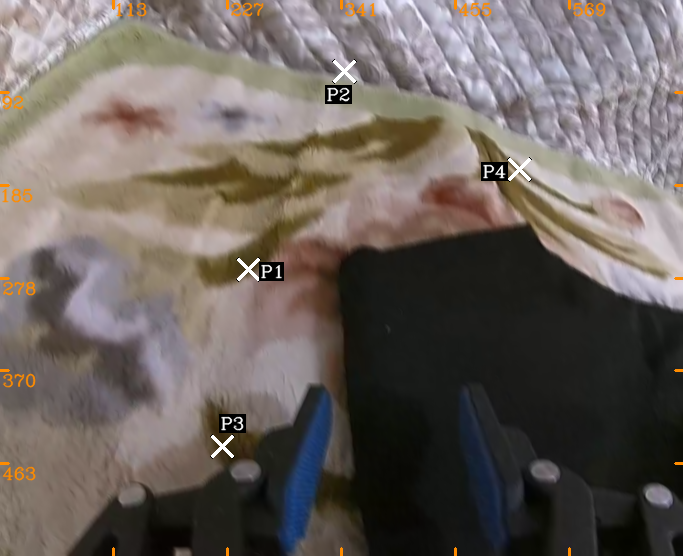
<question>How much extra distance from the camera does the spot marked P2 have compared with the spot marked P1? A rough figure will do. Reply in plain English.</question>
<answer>The additional distance from the camera to the spot marked P2, beyond the spot marked P1, is 20 cm.</answer>
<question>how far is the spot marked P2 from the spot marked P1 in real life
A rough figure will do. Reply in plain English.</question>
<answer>Taking depth into account, the spot marked P1 and the spot marked P2 are 30 cm apart.</answer>
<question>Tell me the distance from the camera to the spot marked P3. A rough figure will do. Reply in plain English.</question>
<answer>The camera sees the spot marked P3 at a depth of 12 cm.</answer>
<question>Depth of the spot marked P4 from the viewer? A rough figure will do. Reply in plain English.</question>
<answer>The spot marked P4 lies at roughly 34 cm from the camera.</answer>
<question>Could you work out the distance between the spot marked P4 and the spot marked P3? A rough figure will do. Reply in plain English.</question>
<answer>Measured in 3D, the distance from the spot marked P4 to the spot marked P3 is 34 cm.</answer>
